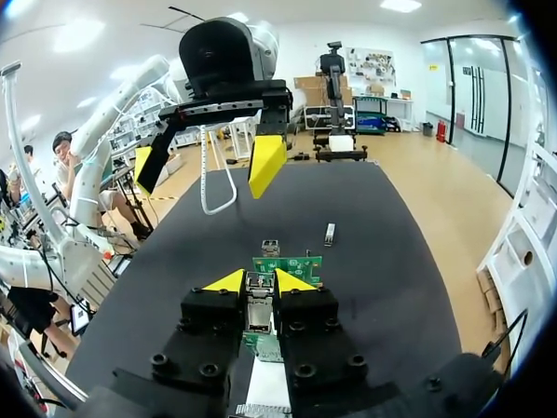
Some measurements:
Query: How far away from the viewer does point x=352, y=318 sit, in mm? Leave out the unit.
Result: 242
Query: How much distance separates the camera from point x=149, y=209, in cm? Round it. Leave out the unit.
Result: 206
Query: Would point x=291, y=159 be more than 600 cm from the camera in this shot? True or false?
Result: false
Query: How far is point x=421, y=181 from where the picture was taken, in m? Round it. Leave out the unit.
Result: 1.78
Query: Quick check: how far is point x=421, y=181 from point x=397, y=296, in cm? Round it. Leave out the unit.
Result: 213
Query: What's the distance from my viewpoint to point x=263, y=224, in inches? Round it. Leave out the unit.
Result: 18
